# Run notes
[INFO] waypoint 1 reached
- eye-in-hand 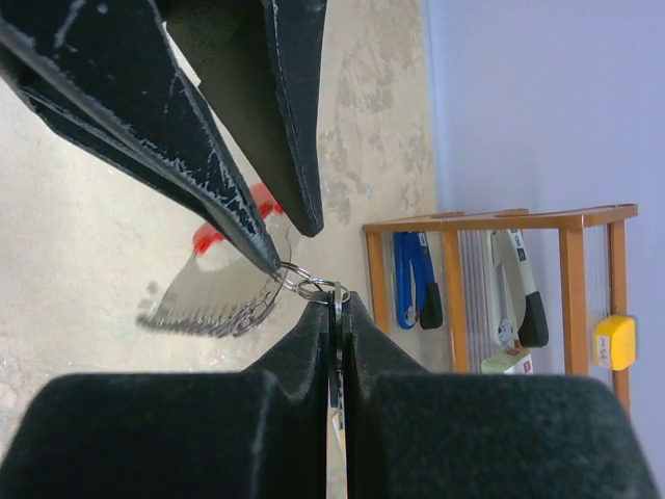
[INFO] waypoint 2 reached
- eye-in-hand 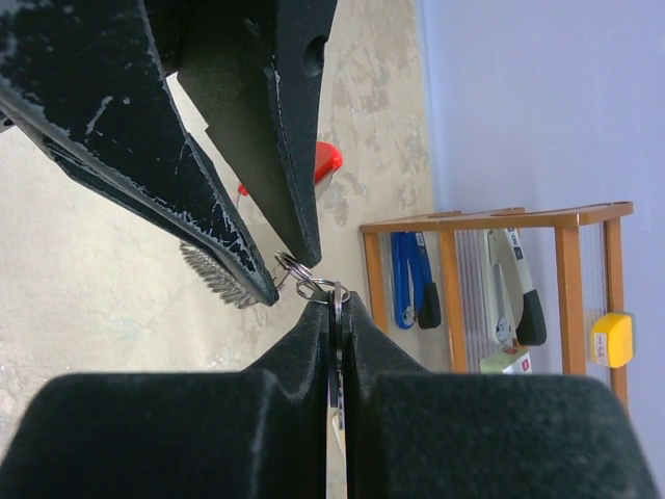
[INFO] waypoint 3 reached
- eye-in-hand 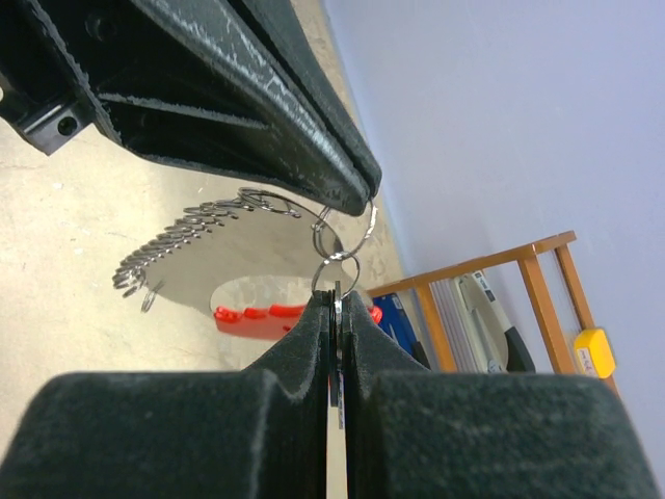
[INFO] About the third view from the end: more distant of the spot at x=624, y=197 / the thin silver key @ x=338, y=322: spot at x=624, y=197
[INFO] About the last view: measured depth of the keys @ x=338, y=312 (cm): 11.8
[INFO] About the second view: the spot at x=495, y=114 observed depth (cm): 59.6
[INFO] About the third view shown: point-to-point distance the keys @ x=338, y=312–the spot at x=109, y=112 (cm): 8.8
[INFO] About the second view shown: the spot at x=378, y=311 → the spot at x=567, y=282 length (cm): 28.4
